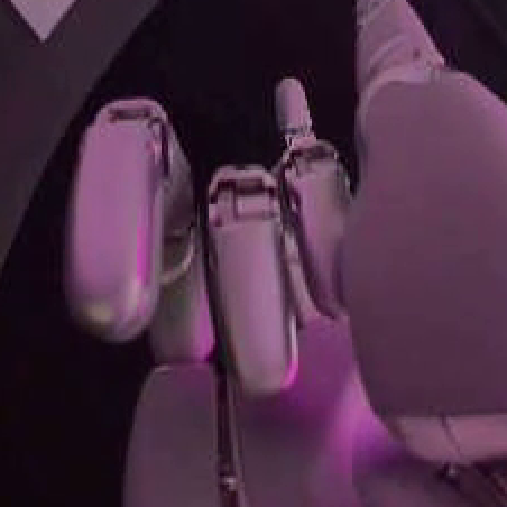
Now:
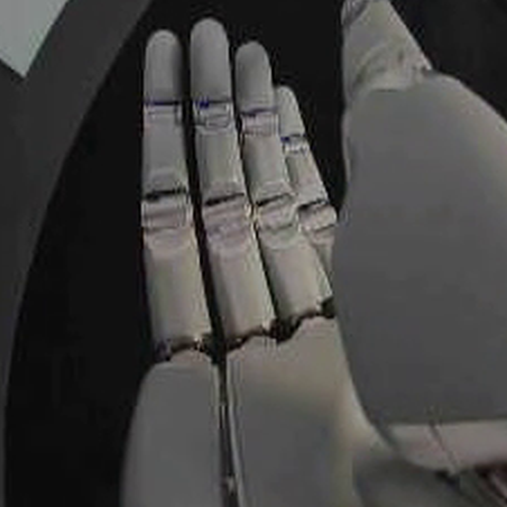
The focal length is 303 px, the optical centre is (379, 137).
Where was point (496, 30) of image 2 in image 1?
[491, 71]
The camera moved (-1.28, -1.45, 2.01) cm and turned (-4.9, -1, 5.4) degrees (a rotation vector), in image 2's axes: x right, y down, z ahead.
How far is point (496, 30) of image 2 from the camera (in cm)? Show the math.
Same point in image 1: (491, 71)
Lens distortion: too large to triangulate
Depth ≈ 90.7 cm
